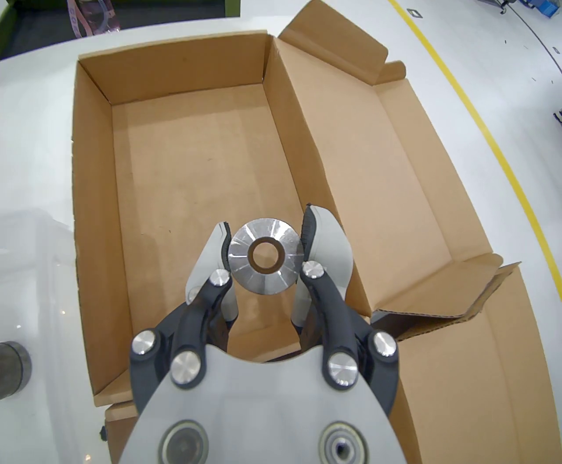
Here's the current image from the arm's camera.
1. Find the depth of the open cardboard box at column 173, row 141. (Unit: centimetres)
About 25.7 cm
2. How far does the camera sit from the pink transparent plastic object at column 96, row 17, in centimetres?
About 48.1 cm
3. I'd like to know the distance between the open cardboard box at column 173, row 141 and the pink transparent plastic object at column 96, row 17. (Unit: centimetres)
About 59.0 cm
